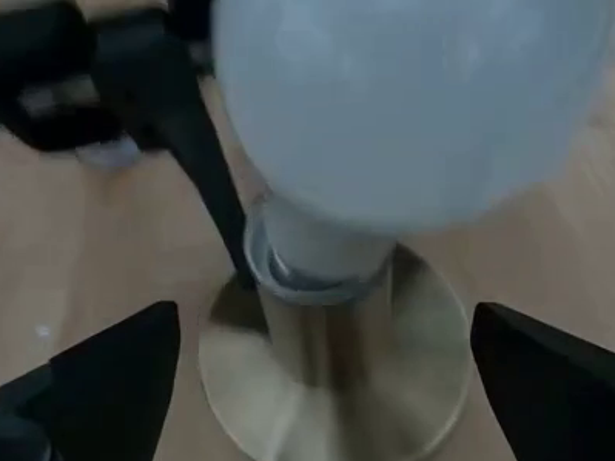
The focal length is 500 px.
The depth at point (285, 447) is 17.3 centimeters.
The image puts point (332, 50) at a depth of 7.9 centimeters.
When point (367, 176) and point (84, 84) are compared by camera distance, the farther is point (84, 84).
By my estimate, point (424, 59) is 7.8 centimeters from the camera.
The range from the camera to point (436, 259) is 21.7 centimeters.
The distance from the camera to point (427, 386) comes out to 18.4 centimeters.
